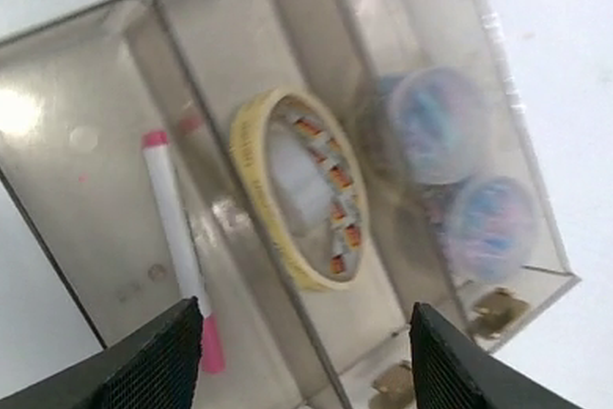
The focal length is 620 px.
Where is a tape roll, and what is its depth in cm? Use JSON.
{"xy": [264, 114], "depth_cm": 27.8}
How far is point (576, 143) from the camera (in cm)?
43.6
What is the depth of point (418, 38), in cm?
36.1
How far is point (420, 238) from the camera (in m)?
0.317
